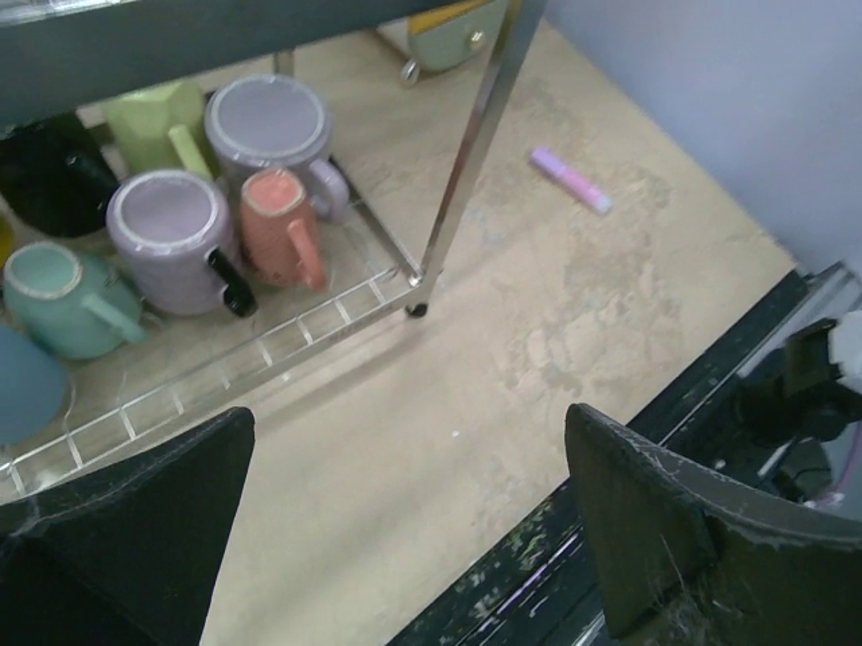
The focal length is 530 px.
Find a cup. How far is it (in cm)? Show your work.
Position in the image: (267, 120)
Endpoints: (222, 164), (331, 139)
Size in pixels = √((331 − 222)² + (164 − 139)²) = 112 px
Actual size ≈ 9.1 cm
Distance = focal length × actual size / size in pixels = 530 × 9.1 / 112 = 43.1 cm
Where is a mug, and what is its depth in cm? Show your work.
Position in the image: (78, 310)
Endpoints: (26, 246), (112, 349)
Size in pixels = √((112 − 26)² + (349 − 246)²) = 134 px
Actual size ≈ 9.4 cm
Distance = focal length × actual size / size in pixels = 530 × 9.4 / 134 = 37.2 cm
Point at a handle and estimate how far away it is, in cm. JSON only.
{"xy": [237, 296], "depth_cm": 40.6}
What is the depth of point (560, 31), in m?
0.82
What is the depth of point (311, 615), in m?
0.41
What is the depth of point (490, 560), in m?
0.45
